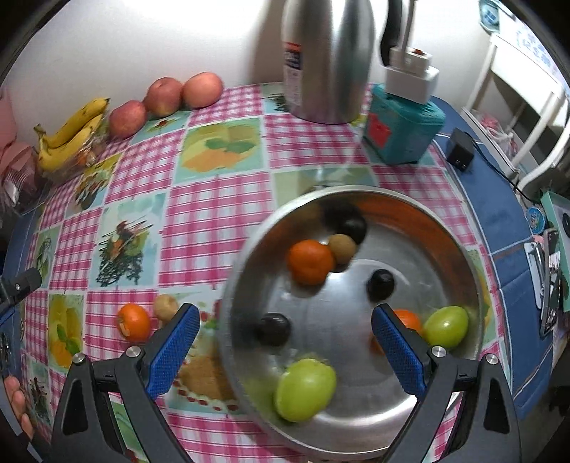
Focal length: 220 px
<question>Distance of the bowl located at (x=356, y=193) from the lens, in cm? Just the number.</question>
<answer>18.6</answer>
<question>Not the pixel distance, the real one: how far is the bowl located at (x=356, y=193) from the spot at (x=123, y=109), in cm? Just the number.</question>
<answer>41.4</answer>
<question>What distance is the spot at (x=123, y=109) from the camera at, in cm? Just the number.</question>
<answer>25.6</answer>
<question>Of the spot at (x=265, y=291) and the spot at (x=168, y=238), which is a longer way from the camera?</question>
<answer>spot at (x=168, y=238)</answer>
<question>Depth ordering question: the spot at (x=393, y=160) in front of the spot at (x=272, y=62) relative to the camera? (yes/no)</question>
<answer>yes</answer>
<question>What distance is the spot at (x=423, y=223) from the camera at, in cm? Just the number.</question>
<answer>18.1</answer>
